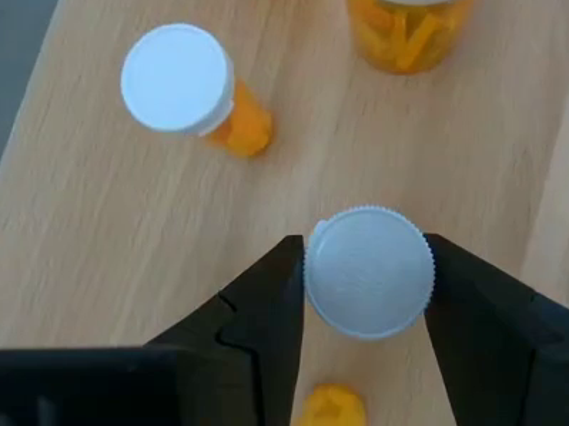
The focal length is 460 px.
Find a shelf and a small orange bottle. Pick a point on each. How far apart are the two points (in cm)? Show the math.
Shelf: pixel (499, 173), depth ≈ 15.4 cm
Small orange bottle: pixel (367, 272), depth ≈ 9.1 cm
Offset in the image plane ≈ 5.5 cm
Depth offset = 15.4 - 9.1 = 6.3 cm
Straight-line distance = √(offset in the image plane² + depth offset²) = √(5.5² + 6.3²) = 8.4 cm
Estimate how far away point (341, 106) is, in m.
0.162
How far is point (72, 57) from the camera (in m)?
0.176
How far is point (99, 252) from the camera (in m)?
0.166
